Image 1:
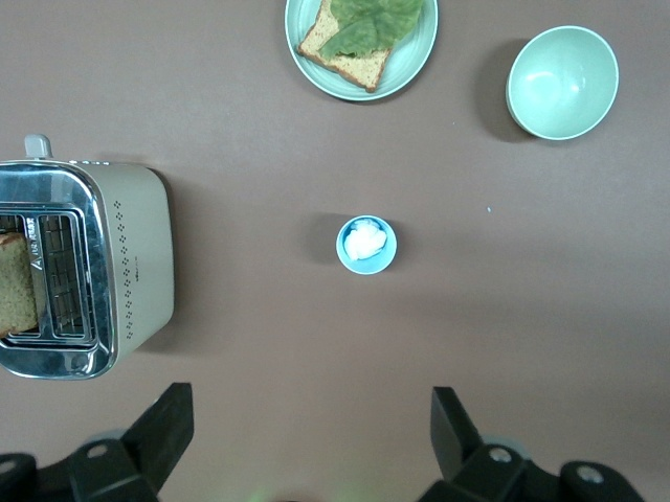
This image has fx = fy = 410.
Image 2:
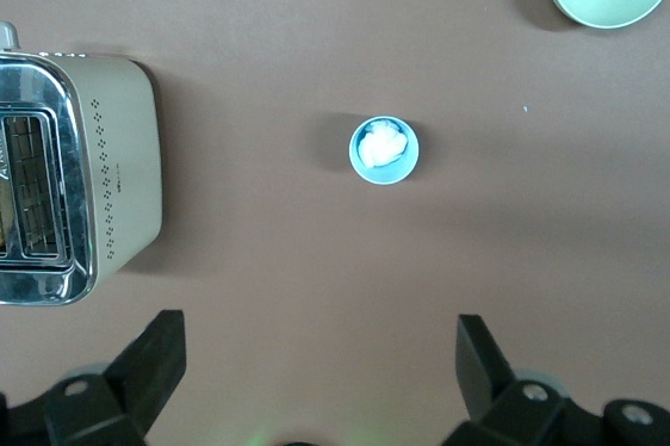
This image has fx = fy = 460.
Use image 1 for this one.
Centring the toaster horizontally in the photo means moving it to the right.
